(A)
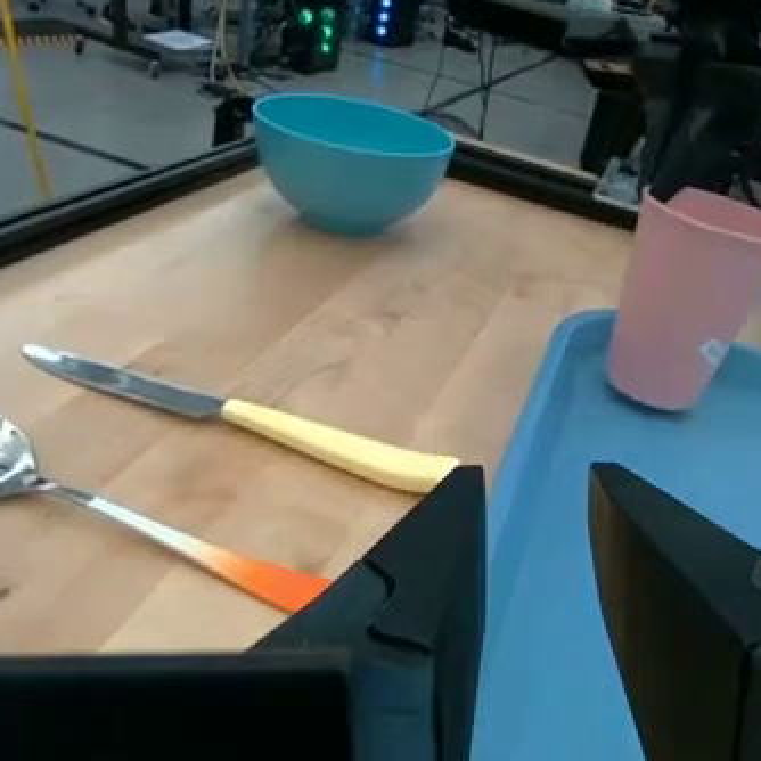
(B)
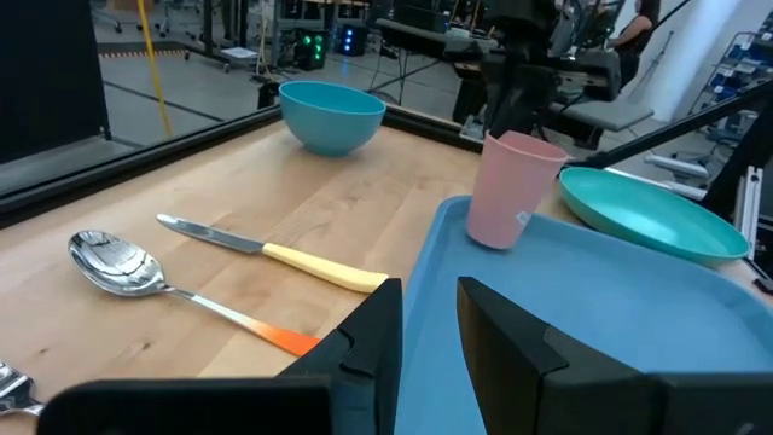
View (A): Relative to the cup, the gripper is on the left.
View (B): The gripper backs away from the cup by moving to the left.
